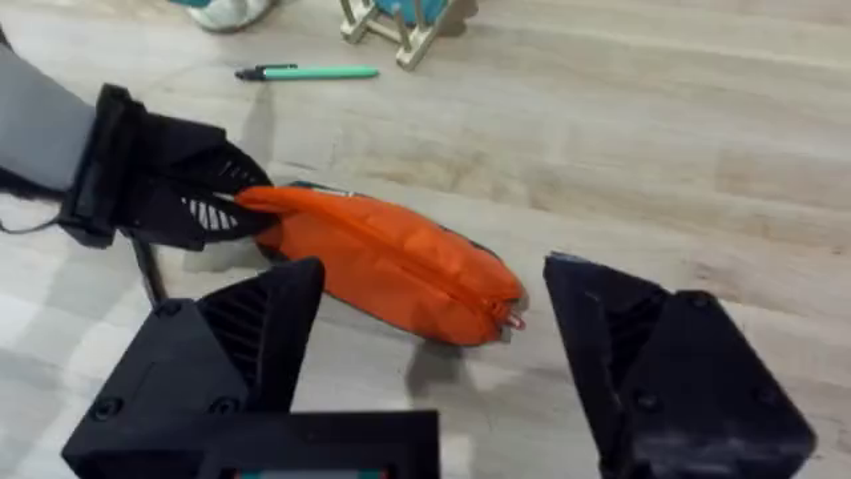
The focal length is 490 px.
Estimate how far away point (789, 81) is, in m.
0.425
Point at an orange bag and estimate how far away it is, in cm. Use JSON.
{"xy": [408, 272], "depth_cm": 33.3}
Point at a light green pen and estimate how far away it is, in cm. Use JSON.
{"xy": [263, 72], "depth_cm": 48.5}
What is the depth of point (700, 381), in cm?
11.2
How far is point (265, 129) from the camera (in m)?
0.475
